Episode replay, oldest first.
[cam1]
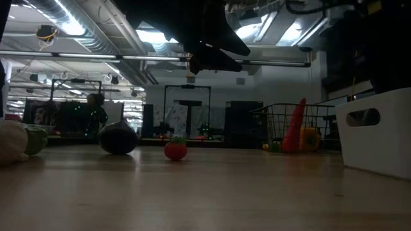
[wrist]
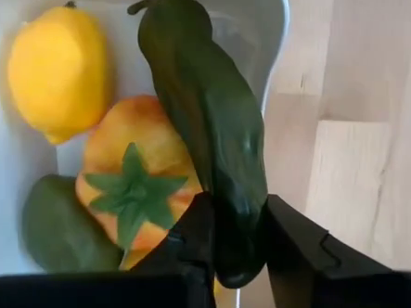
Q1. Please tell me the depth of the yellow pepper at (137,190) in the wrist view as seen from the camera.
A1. 131 millimeters.

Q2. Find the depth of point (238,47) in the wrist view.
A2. 173 millimeters.

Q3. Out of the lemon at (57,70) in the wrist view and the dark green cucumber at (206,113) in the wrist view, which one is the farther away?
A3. The lemon.

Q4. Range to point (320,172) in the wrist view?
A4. 193 millimeters.

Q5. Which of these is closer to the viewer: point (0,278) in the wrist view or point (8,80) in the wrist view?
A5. Point (0,278) in the wrist view.

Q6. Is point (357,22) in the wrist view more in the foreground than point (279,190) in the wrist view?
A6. Yes.

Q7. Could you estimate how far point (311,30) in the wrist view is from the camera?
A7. 172 millimeters.

